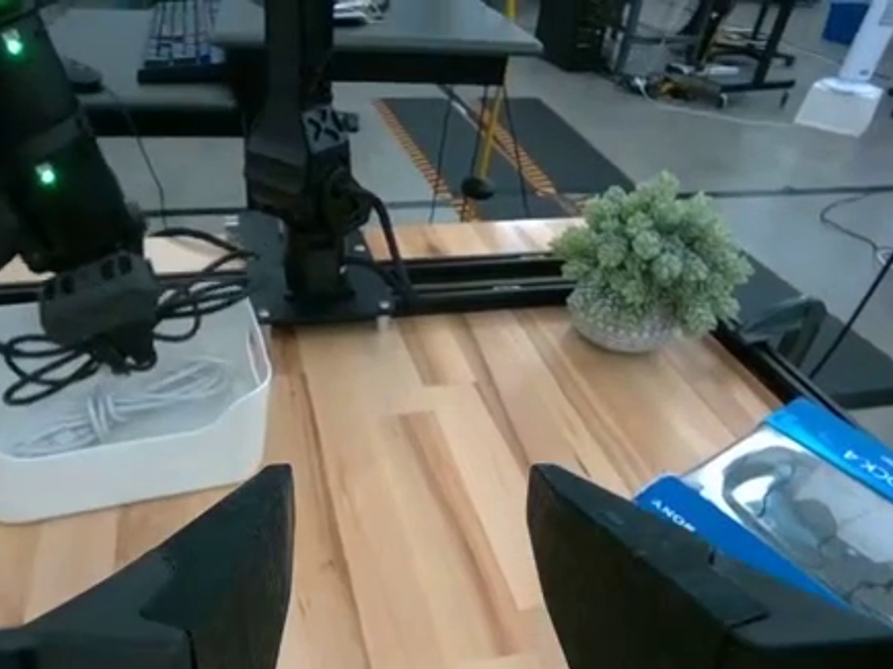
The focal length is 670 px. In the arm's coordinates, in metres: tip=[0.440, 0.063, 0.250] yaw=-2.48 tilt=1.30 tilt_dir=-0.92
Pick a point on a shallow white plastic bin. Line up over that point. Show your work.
Shallow white plastic bin: at (186, 449)
Where the gripper would land: below the picture
Gap right in the picture ≈ -0.114 m
Gap up in the picture ≈ 0.232 m
Picture right, in the arm's axes = (cos(yaw), sin(yaw)) = (cos(-2.48), sin(-2.48)) = (-0.789, -0.614)
Picture up, in the arm's axes = (-sin(yaw), cos(yaw)) = (0.614, -0.789)
Move = gap right × picture right + gap up × picture up = -0.114 × (-0.789, -0.614) + 0.232 × (0.614, -0.789) = (0.232, -0.113) m
New position = tip + move = (0.440, 0.063) + (0.232, -0.113) = (0.672, -0.050) m
Distance to move = √(0.232² + (-0.113)²) = 0.258 m
Lined up to begin with (within 0.02 m)? 0.258 ≥ 0.02, so no
